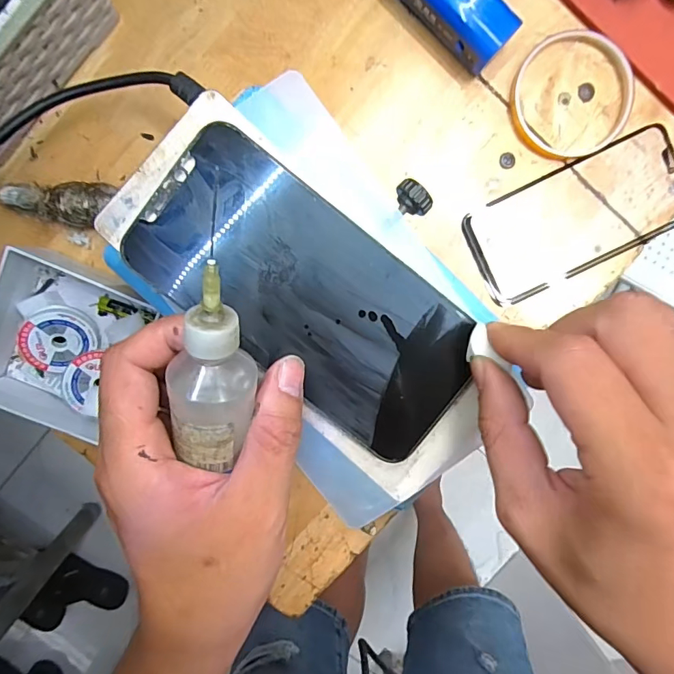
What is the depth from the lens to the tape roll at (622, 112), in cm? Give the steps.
Opposite edges: (569, 29), (569, 160)
Physical size parallel to the image plane ≈ 9.1 cm
Apparent size = 160 − 29 = 131 px
Focal length ≈ 470 px
Depth = focal length × physical size / apparent size = 470 × 9.1 / 131 = 32.6 cm
